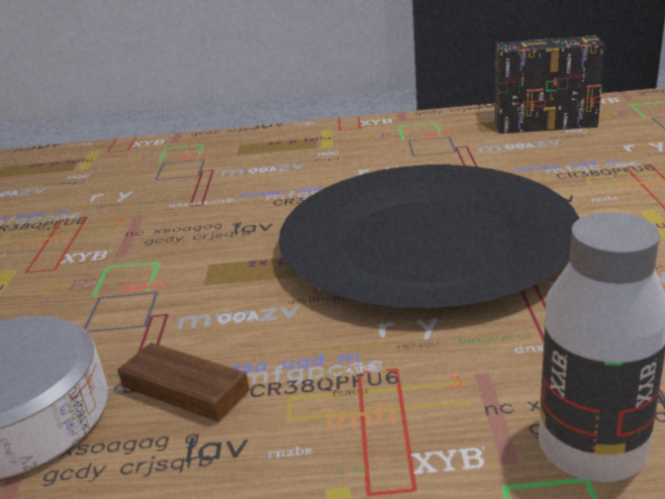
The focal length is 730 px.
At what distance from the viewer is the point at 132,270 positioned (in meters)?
0.48

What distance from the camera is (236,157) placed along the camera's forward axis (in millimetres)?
634

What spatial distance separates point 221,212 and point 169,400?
21.3cm

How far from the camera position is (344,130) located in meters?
0.67

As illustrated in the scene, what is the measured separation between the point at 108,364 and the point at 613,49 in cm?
203.7

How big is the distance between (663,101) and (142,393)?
0.54 metres

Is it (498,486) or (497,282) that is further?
(497,282)

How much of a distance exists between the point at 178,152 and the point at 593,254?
18.72 inches

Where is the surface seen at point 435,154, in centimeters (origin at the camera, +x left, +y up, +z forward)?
(-8.6, 7.8, 59.8)

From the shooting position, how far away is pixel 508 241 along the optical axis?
455 millimetres

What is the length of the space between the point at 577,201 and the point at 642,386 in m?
0.26

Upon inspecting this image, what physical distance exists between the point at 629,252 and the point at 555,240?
7.56 inches

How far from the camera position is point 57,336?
0.36m

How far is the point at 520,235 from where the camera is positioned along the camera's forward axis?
0.46 metres

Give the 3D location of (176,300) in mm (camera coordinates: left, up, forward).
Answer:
(93, -31, 440)

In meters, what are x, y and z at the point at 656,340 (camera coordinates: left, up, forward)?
(-0.117, -0.033, 0.257)

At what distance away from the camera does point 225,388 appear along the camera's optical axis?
1.124 ft

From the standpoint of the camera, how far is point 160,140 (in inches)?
27.24

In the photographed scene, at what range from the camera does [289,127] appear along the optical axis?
0.69 m
